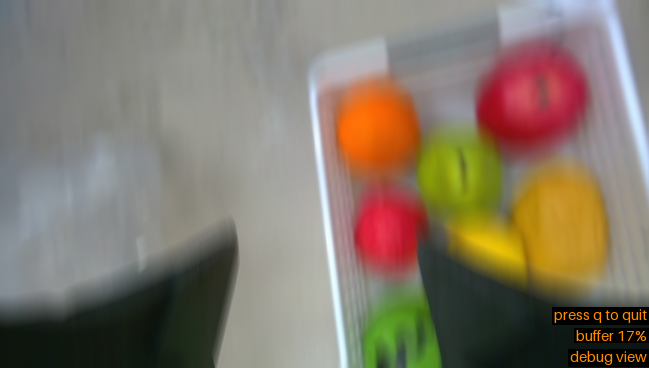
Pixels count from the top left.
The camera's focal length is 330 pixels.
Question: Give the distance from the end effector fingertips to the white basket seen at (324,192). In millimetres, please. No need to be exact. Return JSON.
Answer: {"value_mm": 111}

